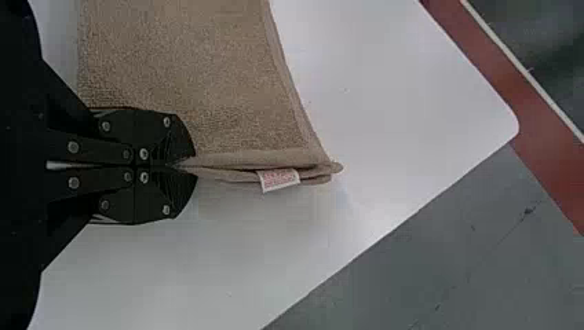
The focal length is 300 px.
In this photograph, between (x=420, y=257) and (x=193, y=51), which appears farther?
(x=420, y=257)

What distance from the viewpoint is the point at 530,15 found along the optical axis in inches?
117.54

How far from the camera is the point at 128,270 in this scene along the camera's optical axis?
182 mm

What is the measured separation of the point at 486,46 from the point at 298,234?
9.128 ft

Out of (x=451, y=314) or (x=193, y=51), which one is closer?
(x=193, y=51)

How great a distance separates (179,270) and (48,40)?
0.201 metres

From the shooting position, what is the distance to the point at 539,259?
1.509 m

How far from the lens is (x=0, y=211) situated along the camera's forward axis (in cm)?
9.2

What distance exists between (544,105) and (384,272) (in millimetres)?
2055

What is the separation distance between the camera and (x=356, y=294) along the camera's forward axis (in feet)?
3.762

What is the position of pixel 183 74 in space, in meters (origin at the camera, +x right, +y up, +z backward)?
(-0.091, 0.072, -0.240)

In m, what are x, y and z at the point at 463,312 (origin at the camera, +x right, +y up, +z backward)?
(0.713, -0.638, -1.265)

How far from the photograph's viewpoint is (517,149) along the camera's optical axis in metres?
1.873

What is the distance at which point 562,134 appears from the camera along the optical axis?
85.28 inches

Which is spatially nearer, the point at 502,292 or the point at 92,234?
the point at 92,234

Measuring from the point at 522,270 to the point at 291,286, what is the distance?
1.707 metres

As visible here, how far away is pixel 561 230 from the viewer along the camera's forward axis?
1.680 metres
